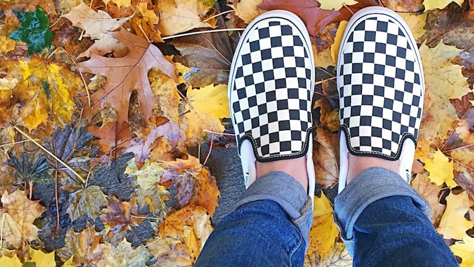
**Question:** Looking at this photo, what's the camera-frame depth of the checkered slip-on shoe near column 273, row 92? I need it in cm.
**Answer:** 85.9 cm

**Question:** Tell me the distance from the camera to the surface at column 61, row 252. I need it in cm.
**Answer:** 88.3 cm

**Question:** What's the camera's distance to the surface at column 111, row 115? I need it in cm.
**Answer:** 86.2 cm

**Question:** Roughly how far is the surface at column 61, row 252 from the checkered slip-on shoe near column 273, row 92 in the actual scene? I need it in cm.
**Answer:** 37.1 cm

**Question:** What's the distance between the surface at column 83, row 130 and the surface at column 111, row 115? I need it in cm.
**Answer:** 4.7 cm

